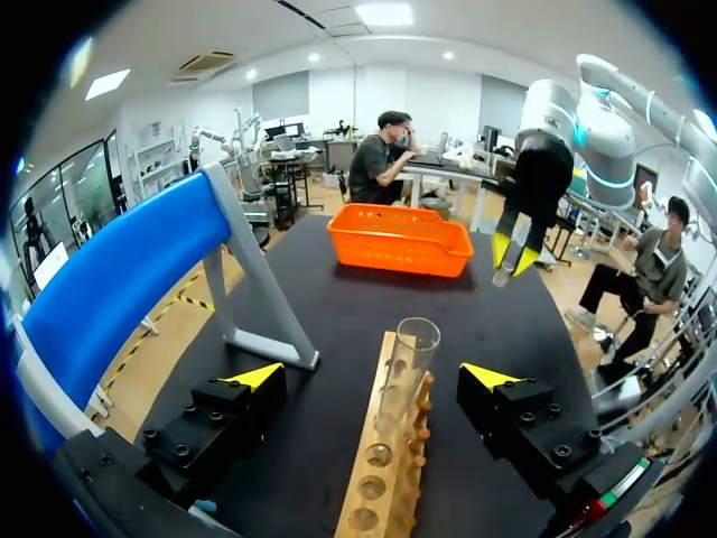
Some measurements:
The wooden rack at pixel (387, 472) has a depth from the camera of 0.5 feet.
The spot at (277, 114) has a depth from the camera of 14.4 feet.
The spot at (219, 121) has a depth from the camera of 11.7 feet.
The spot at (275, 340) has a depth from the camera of 1.1 feet.
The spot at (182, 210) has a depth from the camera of 0.4 feet.
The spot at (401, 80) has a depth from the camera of 11.7 feet.
